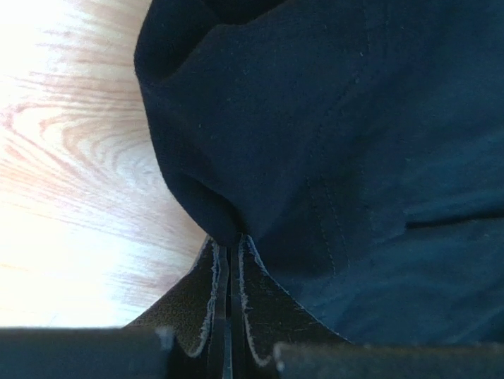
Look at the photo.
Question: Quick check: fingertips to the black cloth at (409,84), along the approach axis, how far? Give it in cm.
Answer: 5.0 cm more.

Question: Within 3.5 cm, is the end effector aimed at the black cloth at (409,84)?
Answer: No.

